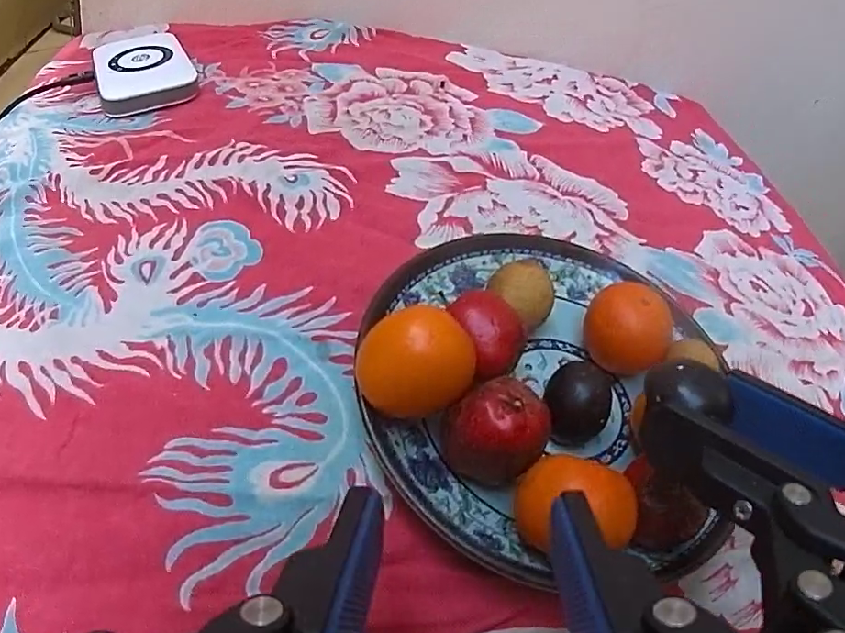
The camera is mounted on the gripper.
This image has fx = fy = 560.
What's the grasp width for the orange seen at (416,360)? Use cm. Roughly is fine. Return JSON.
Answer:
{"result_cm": 3}
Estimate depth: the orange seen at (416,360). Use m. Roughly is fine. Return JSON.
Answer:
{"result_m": 0.15}
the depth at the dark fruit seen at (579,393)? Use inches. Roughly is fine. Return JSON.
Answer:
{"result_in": 7}
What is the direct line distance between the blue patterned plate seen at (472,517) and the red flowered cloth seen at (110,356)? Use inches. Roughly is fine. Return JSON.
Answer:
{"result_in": 5}
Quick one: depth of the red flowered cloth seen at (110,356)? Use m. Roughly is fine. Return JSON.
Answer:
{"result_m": 0.17}
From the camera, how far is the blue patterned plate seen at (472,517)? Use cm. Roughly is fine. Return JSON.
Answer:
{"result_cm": 16}
